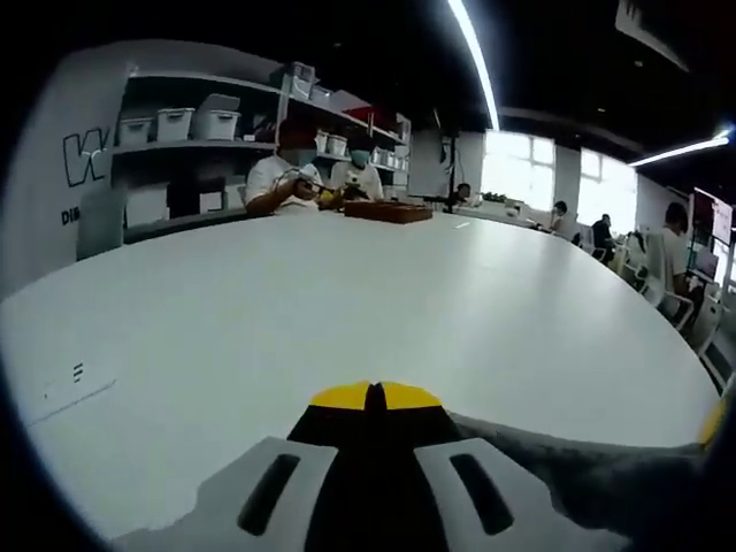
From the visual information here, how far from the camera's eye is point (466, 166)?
15.341 ft

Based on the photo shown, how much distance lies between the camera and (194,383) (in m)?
0.11

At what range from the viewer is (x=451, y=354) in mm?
168

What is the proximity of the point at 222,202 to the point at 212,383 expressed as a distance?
90.27 inches

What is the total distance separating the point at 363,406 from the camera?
8.4 centimetres

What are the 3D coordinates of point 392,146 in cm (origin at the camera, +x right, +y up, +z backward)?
(38.4, 245.1, -415.5)

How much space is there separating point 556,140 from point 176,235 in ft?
20.81

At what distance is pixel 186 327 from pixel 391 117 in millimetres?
4939

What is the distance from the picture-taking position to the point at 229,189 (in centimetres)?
184.9

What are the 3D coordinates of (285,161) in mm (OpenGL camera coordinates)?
(-465, 614, -1149)

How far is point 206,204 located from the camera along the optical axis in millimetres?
1721

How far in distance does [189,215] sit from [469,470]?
7.430 feet

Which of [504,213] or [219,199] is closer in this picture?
[219,199]

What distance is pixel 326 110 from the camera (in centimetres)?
229.4

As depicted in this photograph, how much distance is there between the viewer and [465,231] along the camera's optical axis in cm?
79.2

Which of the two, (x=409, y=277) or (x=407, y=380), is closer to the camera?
(x=407, y=380)

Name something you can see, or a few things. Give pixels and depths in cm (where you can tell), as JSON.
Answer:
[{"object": "towel", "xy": [576, 476]}, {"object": "brown tray", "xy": [385, 209], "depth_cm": 83.1}]
